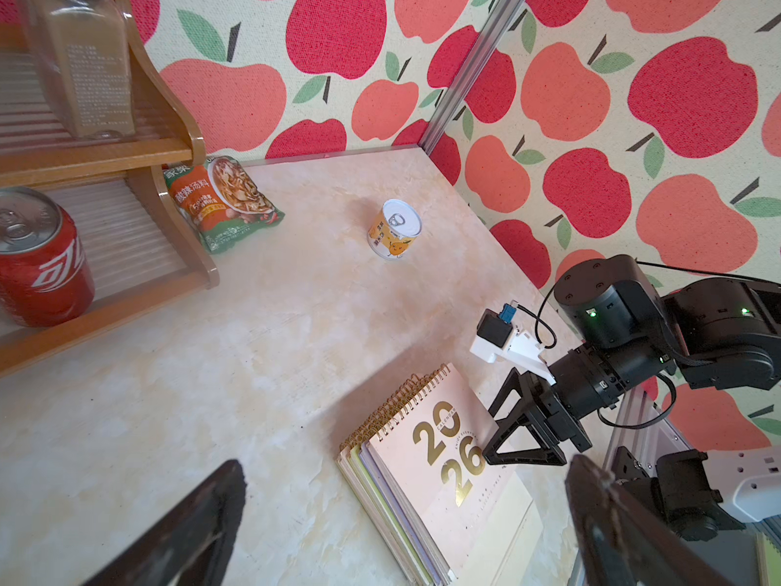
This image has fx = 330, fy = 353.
Side offset from my fingertips to the red can in cm? -> left 26.1
In the direction the fingers point, how far is the red can ahead of the jaws in cm? Number only. -> 14.7
How far off is the small yellow tin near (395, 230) from the hand's fingertips in cm? Number only. -> 44.0
